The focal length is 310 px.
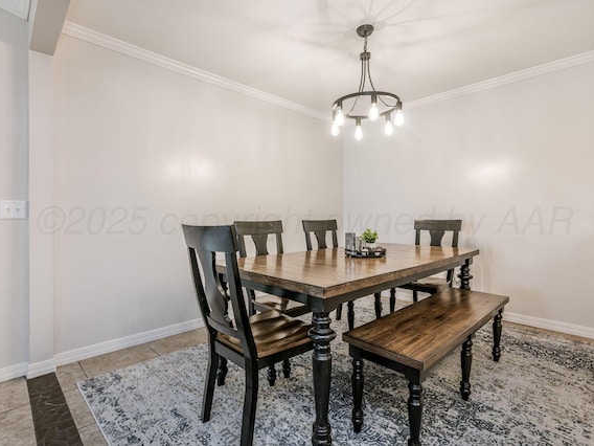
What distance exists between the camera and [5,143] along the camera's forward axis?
211cm

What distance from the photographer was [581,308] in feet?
9.10

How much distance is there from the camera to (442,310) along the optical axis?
6.50 ft

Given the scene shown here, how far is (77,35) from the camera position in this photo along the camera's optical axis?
7.78 ft

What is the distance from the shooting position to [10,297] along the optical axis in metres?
2.15

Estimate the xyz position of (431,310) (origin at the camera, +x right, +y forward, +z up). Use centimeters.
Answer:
(88, 199, -57)

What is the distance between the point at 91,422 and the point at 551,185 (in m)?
4.03

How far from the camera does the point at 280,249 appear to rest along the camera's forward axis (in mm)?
2639

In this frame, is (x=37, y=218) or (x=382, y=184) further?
(x=382, y=184)

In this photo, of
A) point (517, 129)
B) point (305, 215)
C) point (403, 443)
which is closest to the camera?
point (403, 443)

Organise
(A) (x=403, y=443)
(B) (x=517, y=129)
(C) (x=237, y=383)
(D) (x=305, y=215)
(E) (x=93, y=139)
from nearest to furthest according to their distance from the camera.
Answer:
(A) (x=403, y=443) < (C) (x=237, y=383) < (E) (x=93, y=139) < (B) (x=517, y=129) < (D) (x=305, y=215)

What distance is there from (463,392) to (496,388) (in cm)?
31

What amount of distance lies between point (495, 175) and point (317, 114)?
2324mm

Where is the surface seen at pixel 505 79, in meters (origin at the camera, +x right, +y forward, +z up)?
(2.17, 3.14, 1.49)

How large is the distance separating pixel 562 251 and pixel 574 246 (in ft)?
0.35

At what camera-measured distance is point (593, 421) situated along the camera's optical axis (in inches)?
63.0

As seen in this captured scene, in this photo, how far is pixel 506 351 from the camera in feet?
8.00

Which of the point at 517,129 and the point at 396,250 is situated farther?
the point at 517,129

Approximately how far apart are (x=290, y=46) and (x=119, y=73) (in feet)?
4.71

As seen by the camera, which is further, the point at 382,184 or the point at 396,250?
the point at 382,184

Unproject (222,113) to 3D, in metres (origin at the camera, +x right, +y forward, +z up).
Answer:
(-0.78, 3.25, 1.15)

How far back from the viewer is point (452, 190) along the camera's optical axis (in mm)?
3599

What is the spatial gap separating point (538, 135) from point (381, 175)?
1.76m
